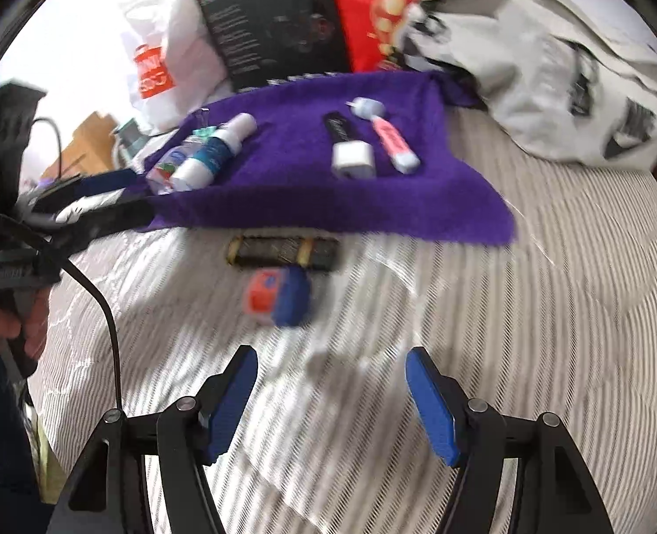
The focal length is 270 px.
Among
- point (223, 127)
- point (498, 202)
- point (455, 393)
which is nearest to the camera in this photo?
point (455, 393)

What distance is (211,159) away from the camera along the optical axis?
0.23m

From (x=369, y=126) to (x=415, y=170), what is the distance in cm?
8.5

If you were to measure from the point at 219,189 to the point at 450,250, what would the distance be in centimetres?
16.4

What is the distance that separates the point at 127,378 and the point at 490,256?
0.913 ft

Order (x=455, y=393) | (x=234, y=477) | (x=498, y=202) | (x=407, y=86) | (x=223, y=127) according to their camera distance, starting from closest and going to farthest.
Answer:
(x=455, y=393)
(x=234, y=477)
(x=498, y=202)
(x=407, y=86)
(x=223, y=127)

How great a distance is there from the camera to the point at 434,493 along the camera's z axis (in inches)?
3.47

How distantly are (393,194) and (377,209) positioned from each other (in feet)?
0.05

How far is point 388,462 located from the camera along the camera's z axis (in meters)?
0.10

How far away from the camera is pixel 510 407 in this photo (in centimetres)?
10.0

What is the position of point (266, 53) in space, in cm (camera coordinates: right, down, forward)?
(-9.4, -32.3, 30.6)

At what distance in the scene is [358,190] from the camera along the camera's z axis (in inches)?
5.96

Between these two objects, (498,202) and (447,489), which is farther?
(498,202)

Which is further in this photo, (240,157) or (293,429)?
(240,157)

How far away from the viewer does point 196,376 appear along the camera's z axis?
0.15m

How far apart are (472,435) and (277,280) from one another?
0.401 feet

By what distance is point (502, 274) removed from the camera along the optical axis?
0.456ft

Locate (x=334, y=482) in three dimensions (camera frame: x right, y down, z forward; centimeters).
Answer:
(0.3, 10.5, 10.2)

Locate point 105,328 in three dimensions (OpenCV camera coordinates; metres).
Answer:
(-0.218, 0.057, 0.192)

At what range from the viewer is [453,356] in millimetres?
124

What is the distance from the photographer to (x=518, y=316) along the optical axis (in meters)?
0.12

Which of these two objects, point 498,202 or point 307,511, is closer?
point 307,511

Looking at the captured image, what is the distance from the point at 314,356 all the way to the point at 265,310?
37 mm
